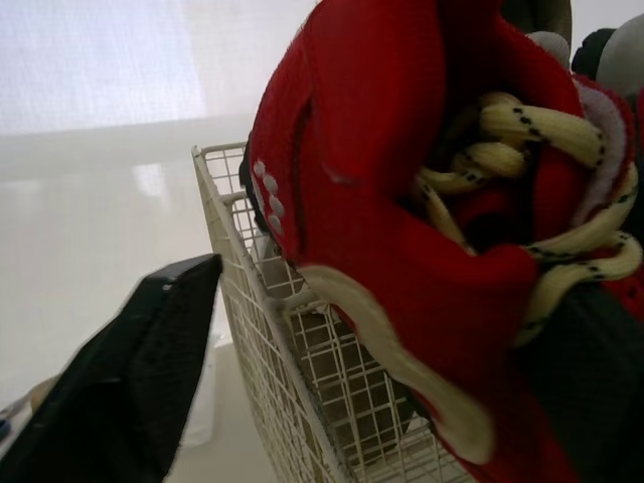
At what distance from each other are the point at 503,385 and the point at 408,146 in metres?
0.049

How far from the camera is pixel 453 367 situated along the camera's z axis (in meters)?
0.073

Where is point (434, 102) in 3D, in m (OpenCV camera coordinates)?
(0.017, -0.022, 0.064)

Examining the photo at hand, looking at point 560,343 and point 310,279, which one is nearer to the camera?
point 560,343

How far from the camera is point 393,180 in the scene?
68 millimetres

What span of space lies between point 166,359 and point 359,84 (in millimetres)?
58

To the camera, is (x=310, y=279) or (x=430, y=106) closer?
(x=430, y=106)

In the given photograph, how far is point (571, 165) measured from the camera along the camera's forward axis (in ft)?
0.237

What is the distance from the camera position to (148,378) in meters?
0.063

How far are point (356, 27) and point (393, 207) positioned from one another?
0.030 m

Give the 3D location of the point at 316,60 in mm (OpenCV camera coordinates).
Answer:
(-2, -32, 72)

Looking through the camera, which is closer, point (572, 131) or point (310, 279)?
point (572, 131)

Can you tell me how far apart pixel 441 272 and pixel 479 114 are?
0.117ft

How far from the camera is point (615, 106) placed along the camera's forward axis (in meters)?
0.071

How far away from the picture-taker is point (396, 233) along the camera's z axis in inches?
2.66

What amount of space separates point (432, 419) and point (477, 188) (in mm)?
52

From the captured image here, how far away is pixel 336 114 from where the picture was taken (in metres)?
0.069

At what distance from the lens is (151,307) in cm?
6.8

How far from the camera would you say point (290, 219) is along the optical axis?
97 millimetres

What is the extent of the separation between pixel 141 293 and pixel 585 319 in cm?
7.6

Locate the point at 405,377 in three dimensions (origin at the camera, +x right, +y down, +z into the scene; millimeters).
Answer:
(16, 29, 82)
